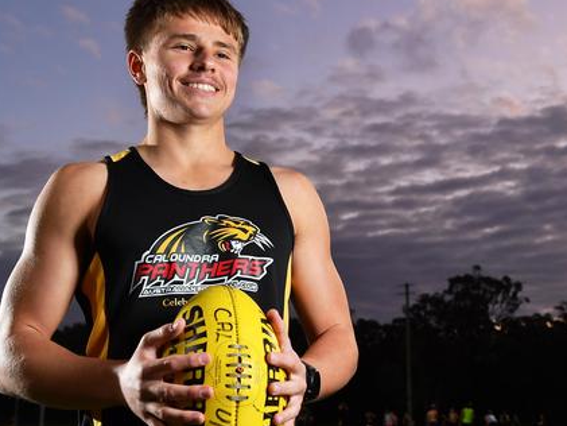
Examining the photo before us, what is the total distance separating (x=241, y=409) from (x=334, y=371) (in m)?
0.76

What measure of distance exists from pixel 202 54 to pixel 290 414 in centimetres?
155

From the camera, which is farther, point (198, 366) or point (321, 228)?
point (321, 228)

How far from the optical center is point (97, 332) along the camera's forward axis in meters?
3.87

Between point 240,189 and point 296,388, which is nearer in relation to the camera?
point 296,388

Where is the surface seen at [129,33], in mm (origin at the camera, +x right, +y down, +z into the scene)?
(-681, -798, 4340)

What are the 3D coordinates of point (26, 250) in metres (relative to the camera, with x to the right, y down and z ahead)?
(-1.03, 0.15, 3.96)

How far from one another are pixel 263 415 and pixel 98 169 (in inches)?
52.4

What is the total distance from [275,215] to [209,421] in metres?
1.14

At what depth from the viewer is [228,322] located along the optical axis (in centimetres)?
325

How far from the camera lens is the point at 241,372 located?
10.4 feet

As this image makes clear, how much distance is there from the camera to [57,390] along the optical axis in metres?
3.55

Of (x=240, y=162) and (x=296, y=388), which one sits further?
(x=240, y=162)

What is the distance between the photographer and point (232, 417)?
3166 mm

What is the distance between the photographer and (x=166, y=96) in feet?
13.3

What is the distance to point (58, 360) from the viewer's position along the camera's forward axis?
11.7 ft

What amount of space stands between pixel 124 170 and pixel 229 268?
0.62 meters

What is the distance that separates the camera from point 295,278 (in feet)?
13.8

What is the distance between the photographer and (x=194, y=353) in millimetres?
3081

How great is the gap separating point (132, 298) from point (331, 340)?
2.82ft

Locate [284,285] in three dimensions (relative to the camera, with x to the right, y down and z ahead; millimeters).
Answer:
(6, 298, 4034)
